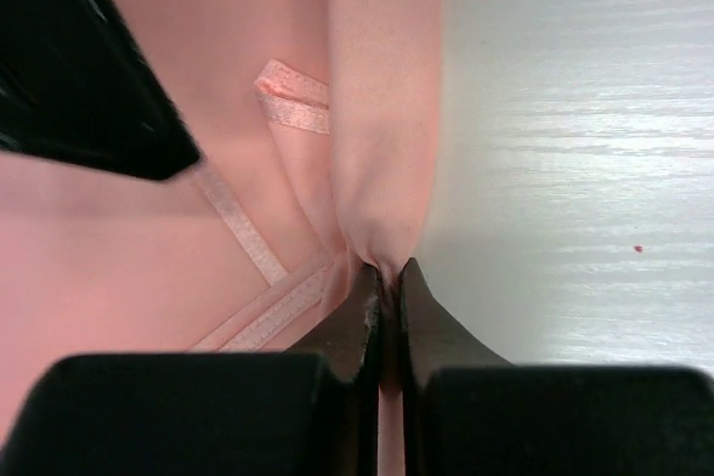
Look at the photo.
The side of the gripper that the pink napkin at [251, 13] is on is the left.
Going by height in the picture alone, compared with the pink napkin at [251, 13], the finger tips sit lower.
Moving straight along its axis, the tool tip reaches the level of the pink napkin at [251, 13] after 8.0 cm.
